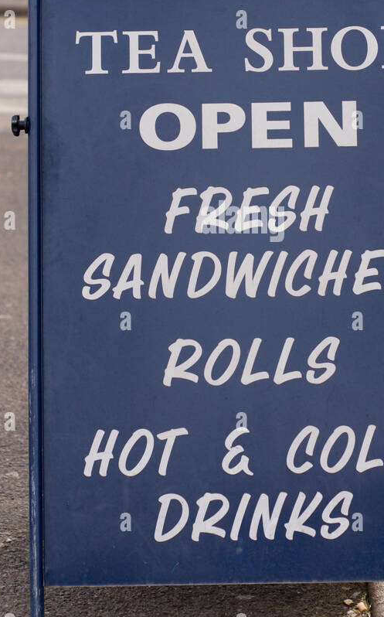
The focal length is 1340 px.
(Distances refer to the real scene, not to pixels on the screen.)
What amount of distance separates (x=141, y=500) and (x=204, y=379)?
345 mm

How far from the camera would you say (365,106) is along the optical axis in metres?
3.28

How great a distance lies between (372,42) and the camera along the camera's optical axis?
128 inches

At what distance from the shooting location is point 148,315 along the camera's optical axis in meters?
3.36

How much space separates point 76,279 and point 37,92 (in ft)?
1.55

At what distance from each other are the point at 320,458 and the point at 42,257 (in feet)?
2.81

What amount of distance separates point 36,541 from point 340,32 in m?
1.46

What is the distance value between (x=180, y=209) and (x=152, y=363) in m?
0.39

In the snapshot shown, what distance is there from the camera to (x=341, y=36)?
3266 mm

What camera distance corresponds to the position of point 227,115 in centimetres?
332

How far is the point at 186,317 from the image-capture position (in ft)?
11.0

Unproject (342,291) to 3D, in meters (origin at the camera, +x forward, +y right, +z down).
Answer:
(3.33, 0.38, -0.04)

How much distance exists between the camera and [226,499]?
3.37 m

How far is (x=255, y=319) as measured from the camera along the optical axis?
11.0ft

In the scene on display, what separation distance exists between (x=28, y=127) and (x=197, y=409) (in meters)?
0.82

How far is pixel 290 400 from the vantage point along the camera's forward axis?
3.35 metres

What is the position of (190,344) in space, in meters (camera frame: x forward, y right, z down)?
(3.36, 0.00, 0.09)

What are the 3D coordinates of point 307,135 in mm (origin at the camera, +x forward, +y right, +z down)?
(3306, 285, -428)
